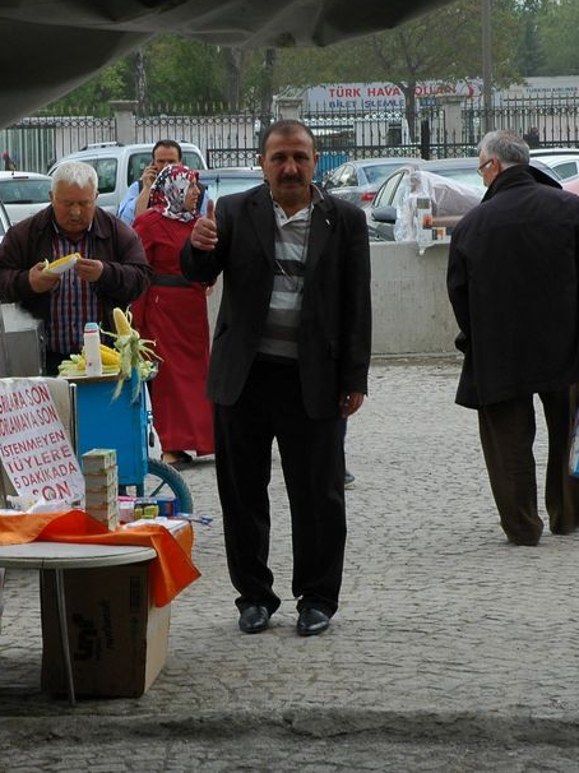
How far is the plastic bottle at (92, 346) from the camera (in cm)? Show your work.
Edges: (90, 322), (93, 376)
Real size: about 25.2 cm
Apparent size = sqrt((93 - 90)^2 + (376 - 322)^2) = 54 px
Focal length: about 1740 px
Depth = focal length * real size / apparent size = 1740 * 25.2 / 54 = 812.0 cm
